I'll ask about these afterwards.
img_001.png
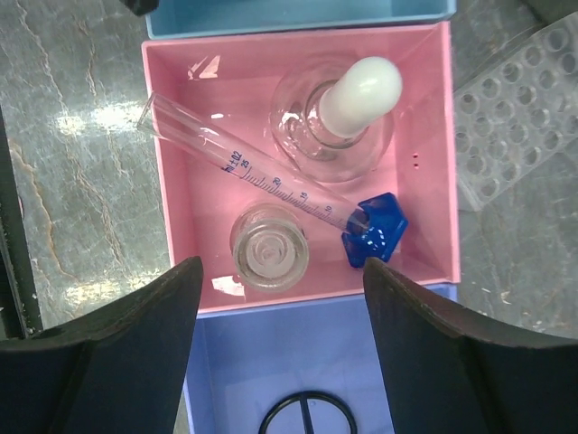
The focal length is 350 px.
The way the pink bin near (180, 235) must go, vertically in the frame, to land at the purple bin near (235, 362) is down.
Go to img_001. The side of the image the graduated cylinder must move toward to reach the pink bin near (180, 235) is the left.
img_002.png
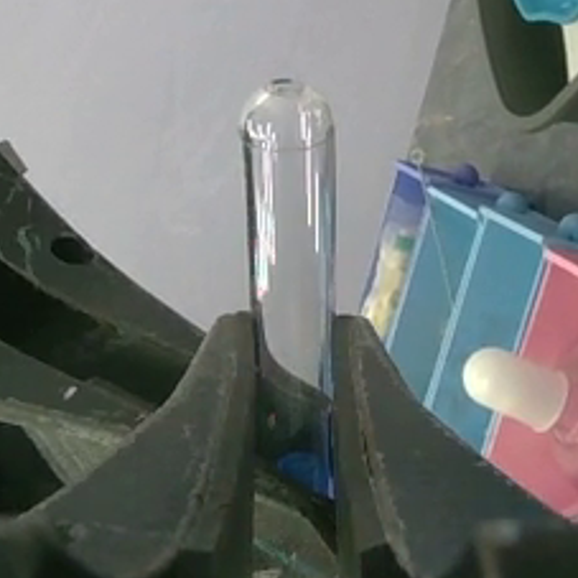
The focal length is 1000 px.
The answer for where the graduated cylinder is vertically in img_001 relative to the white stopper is down.
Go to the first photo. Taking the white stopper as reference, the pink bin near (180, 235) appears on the left side in the photo.
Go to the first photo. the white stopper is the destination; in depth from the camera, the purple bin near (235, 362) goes closer
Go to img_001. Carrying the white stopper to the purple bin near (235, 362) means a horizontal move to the left in the frame.
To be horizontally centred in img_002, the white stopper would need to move left.
